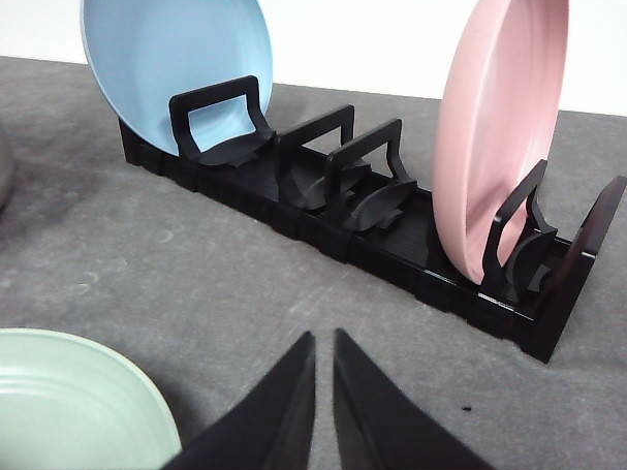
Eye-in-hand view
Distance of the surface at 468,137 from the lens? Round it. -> about 0.21 m
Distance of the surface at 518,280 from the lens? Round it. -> about 0.30 m
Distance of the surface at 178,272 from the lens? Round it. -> about 0.32 m
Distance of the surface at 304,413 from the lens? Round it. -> about 0.09 m
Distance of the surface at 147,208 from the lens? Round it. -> about 0.39 m
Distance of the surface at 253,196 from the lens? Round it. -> about 0.38 m
